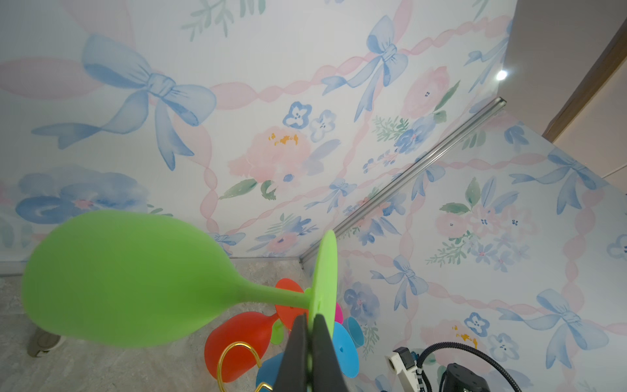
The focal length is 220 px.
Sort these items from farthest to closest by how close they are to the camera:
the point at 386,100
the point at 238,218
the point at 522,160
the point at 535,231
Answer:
the point at 522,160, the point at 535,231, the point at 238,218, the point at 386,100

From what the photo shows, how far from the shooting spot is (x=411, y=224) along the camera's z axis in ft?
2.787

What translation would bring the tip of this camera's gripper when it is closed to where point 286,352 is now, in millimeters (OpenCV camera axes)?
(-6, -5, -22)

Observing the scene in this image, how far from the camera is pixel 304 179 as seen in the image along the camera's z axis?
0.607 meters

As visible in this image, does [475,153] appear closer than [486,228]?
No

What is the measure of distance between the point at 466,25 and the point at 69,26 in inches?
25.59

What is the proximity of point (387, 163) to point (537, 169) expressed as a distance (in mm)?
445

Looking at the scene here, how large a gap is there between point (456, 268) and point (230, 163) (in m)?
0.781

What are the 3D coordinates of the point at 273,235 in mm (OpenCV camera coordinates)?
(-123, 110, 762)

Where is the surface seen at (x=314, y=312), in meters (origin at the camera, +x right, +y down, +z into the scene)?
(0.003, 0.042, 0.089)

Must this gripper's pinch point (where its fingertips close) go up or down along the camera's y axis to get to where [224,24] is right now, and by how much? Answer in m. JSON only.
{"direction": "up", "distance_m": 0.257}

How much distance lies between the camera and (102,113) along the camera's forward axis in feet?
0.916

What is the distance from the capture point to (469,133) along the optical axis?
0.796m

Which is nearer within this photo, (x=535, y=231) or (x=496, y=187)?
(x=535, y=231)

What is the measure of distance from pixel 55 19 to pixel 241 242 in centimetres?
55.9

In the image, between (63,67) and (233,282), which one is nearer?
(233,282)

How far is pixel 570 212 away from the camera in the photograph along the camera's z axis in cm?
62.5

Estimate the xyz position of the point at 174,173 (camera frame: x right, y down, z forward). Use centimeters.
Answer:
(-24.1, -4.7, 39.6)

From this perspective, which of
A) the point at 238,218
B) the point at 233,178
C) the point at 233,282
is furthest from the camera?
the point at 238,218

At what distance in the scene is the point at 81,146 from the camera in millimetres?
295

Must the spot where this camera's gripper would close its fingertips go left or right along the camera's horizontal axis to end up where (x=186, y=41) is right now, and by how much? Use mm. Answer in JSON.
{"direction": "left", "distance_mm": 147}

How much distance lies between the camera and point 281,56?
335 millimetres

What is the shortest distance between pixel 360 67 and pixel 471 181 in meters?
0.614

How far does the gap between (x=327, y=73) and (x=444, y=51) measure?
306 mm

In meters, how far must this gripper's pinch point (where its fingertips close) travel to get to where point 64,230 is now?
0.122

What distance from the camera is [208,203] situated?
0.493 m

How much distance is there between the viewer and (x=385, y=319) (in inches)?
33.00
